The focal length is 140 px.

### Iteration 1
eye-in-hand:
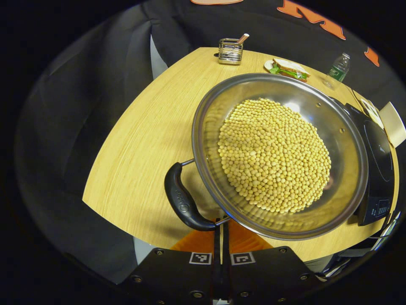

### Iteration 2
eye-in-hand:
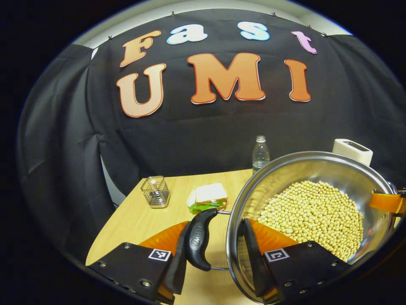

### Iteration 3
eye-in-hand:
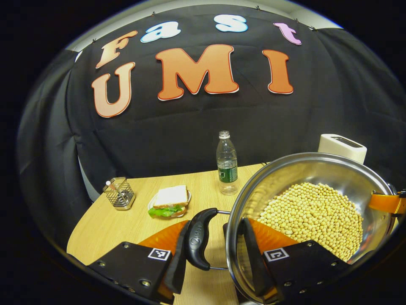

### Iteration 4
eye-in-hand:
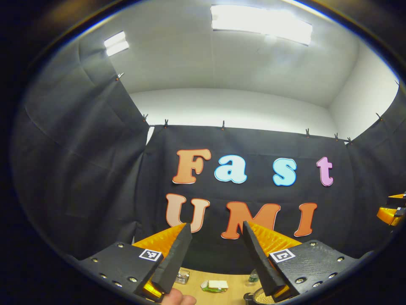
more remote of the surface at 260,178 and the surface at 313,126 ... surface at 313,126
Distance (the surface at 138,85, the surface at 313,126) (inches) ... 124.4
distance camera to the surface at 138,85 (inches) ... 82.5
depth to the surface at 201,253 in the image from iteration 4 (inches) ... 26.7
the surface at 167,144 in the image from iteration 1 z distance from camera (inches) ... 7.4
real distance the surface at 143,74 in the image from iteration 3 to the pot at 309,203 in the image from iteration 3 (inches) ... 30.5
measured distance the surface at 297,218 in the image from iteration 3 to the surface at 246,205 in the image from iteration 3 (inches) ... 3.3
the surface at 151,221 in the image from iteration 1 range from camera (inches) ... 5.4
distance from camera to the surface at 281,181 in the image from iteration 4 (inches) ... 30.4
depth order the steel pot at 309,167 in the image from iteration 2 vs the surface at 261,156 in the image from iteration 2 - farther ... surface at 261,156 in the image from iteration 2
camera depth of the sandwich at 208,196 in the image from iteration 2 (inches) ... 17.2
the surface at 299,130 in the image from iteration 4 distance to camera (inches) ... 64.5
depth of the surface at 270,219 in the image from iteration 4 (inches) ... 26.2
